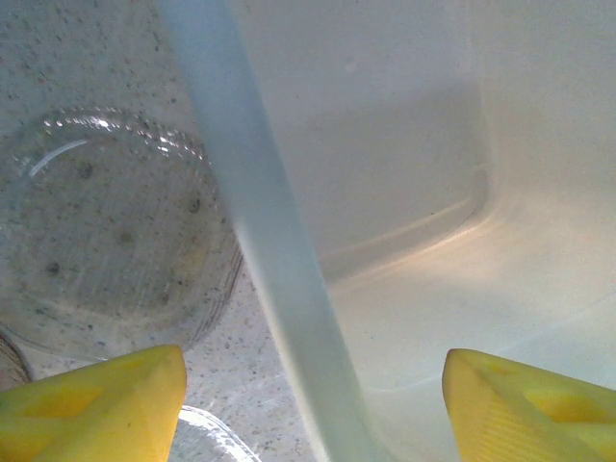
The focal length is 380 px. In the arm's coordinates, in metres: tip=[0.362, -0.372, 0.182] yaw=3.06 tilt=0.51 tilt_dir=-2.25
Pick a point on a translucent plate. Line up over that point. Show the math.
Translucent plate: at (120, 255)
Spot straight below the gripper: (240, 268)
Error right in the image ≈ -0.074 m
Error up in the image ≈ 0.011 m
Image right, in the arm's axes = (cos(yaw), sin(yaw)) = (cos(3.06), sin(3.06)) = (-0.997, 0.082)
Image up, in the arm's axes = (-sin(yaw), cos(yaw)) = (-0.082, -0.997)
Move = error right * image right + error up * image up = -0.074 * (-0.997, 0.082) + 0.011 * (-0.082, -0.997) = (0.073, -0.017) m
Goal = tip + move = (0.362, -0.372) + (0.073, -0.017) = (0.435, -0.389) m
Distance to move = sqrt(0.073^2 + (-0.017)^2) = 0.075 m
Already lined up (within 0.02 m)? 0.075 >= 0.02, so no
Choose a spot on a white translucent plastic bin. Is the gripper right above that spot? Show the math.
White translucent plastic bin: at (444, 129)
Spot straight below the gripper: (240, 268)
Error right in the image ≈ 0.151 m
Error up in the image ≈ 0.101 m
Image right, in the arm's axes = (cos(yaw), sin(yaw)) = (cos(3.06), sin(3.06)) = (-0.997, 0.082)
Image up, in the arm's axes = (-sin(yaw), cos(yaw)) = (-0.082, -0.997)
Move = error right * image right + error up * image up = 0.151 * (-0.997, 0.082) + 0.101 * (-0.082, -0.997) = (-0.159, -0.088) m
Goal = tip + move = (0.362, -0.372) + (-0.159, -0.088) = (0.203, -0.460) m
Distance to move = sqrt((-0.159)^2 + (-0.088)^2) = 0.182 m
Lined up (within 0.02 m)? 0.182 >= 0.02, so no
